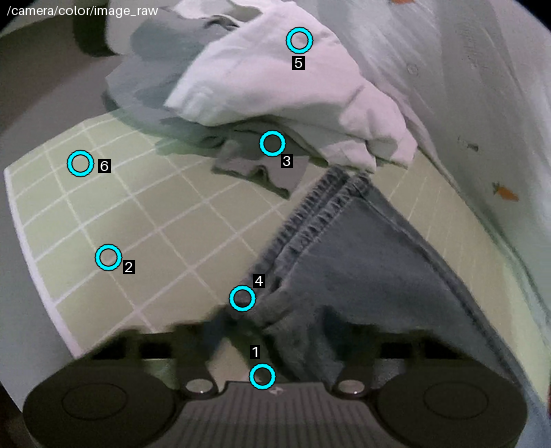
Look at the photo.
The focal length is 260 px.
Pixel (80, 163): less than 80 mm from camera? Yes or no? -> No.
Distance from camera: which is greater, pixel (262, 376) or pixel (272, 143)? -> Pixel (272, 143).
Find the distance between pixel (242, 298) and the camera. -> ~165 mm.
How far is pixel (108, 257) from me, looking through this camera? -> ~146 mm.
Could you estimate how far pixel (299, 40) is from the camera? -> ~204 mm.
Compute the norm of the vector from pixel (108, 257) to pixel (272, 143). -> ~179 mm.
